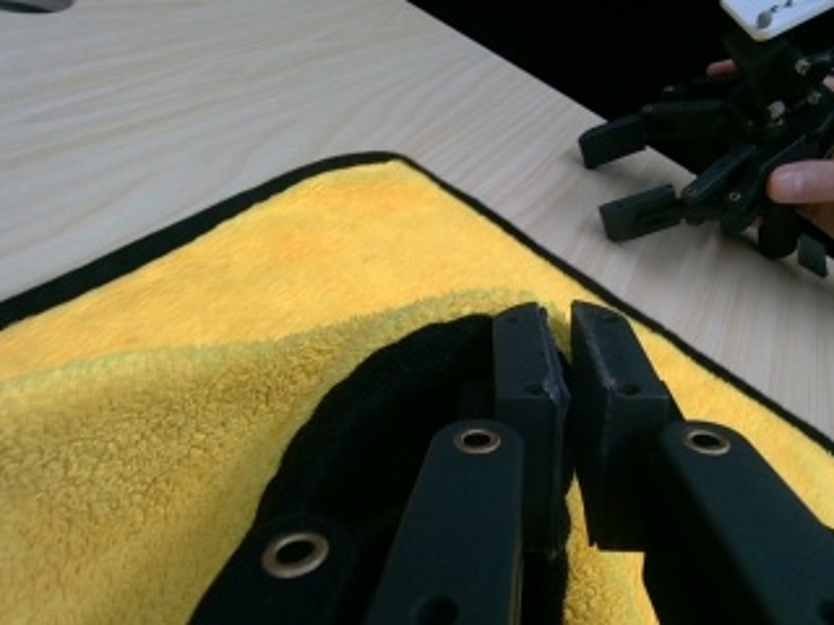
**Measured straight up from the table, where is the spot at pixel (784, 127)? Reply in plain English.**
Its height is 3.3 inches.

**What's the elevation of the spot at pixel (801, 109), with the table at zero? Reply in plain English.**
Its height is 3.7 inches.

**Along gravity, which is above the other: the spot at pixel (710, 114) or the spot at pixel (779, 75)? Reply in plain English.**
The spot at pixel (779, 75) is higher.

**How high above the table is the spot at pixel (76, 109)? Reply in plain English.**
Its height is 0.0 inches.

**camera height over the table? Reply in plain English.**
It's 6.3 inches up.

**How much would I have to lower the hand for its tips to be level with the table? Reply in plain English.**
I'd estimate 3.3 inches.

